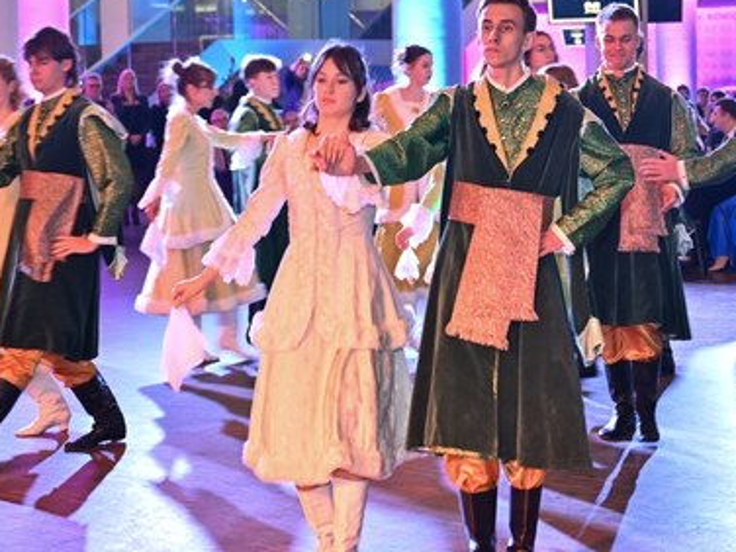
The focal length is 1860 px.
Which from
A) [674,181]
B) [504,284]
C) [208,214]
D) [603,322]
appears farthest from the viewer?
[208,214]

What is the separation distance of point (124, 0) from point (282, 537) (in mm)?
14792

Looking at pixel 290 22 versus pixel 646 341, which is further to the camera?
pixel 290 22

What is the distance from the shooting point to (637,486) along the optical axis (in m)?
6.71

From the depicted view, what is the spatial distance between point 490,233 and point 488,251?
50 millimetres

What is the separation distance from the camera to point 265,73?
966 centimetres

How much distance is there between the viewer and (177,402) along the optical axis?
874cm

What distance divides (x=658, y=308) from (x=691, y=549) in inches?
75.7

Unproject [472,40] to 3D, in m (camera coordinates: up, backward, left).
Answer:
(3.07, -24.12, -1.36)

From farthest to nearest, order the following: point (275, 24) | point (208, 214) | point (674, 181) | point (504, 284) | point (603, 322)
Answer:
point (275, 24) > point (208, 214) > point (603, 322) > point (674, 181) > point (504, 284)

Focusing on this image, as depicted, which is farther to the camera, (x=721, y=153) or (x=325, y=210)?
(x=721, y=153)

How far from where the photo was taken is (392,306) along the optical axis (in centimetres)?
547

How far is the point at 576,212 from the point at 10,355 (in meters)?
2.96

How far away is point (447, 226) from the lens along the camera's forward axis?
17.4 feet

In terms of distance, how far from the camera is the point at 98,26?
20.3 metres

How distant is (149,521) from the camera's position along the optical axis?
20.7 ft

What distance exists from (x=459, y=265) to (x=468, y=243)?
0.22ft

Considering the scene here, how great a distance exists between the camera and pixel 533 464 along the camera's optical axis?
515cm

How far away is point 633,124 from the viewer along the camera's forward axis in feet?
24.7

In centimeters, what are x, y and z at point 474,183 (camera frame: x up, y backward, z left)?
(26, -522, -30)

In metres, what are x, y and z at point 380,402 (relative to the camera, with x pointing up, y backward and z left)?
(-0.37, -5.39, -0.04)

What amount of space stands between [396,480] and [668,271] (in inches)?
62.9
